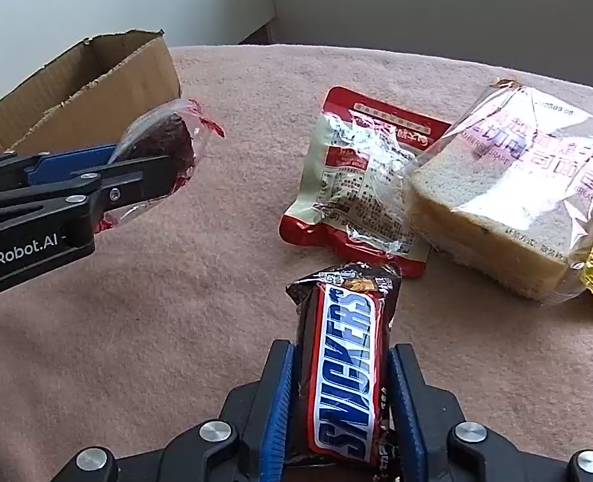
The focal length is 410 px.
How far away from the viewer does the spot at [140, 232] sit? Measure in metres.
0.231

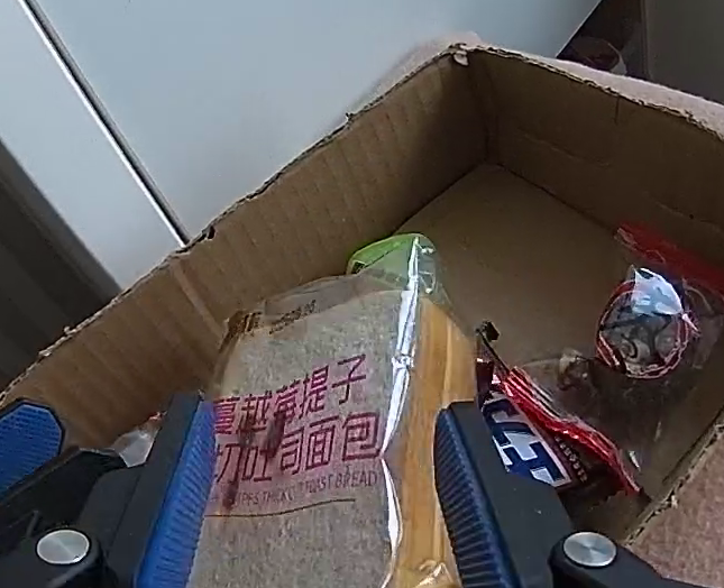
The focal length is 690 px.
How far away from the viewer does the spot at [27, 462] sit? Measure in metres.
0.153

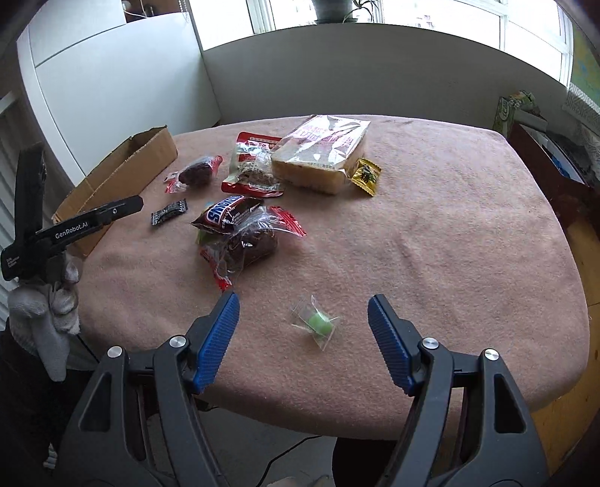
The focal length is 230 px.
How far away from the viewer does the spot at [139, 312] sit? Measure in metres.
0.166

